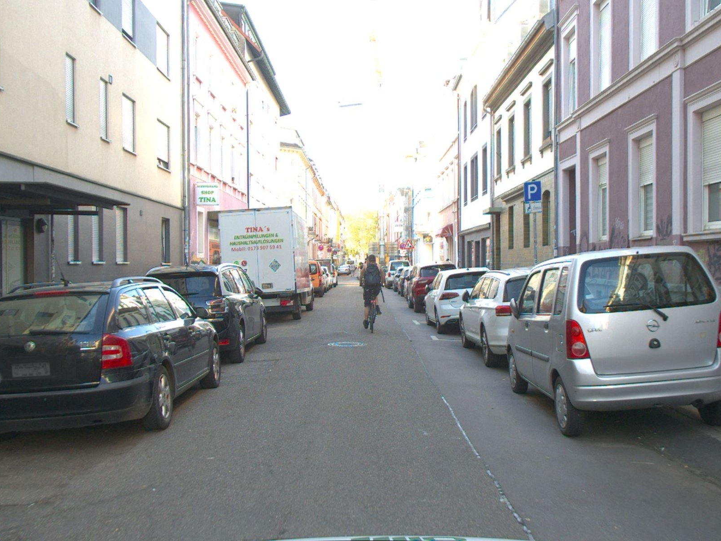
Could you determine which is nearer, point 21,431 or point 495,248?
point 21,431

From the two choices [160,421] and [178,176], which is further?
[178,176]

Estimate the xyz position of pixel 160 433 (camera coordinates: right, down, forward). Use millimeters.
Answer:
(-1877, 1463, 6867)

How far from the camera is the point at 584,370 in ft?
21.2

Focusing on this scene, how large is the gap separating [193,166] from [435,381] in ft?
64.0

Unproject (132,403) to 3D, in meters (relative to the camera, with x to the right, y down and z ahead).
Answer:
(-1.98, 1.10, 6.35)

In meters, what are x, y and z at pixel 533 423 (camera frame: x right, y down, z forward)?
(1.70, 1.43, 7.13)

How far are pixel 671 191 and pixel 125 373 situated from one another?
10569 millimetres

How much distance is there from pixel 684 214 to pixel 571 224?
782cm

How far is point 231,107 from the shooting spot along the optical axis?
34.5m

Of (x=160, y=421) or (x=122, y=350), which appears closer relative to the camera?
(x=122, y=350)

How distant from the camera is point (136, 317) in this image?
6.64 meters

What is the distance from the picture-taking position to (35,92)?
13961 mm

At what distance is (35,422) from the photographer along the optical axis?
20.3 ft

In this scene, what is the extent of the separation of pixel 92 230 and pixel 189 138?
32.6 feet

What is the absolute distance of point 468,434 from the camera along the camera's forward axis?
22.0ft

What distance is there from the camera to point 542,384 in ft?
25.8

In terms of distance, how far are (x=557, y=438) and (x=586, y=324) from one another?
1.04 meters

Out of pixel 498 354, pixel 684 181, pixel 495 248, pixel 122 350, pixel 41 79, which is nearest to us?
pixel 122 350

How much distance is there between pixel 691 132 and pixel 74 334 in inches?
419

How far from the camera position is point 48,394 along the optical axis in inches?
245

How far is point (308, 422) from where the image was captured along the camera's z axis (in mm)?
7098

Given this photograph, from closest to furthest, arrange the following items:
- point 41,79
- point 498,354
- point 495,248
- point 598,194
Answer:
point 498,354 < point 41,79 < point 598,194 < point 495,248
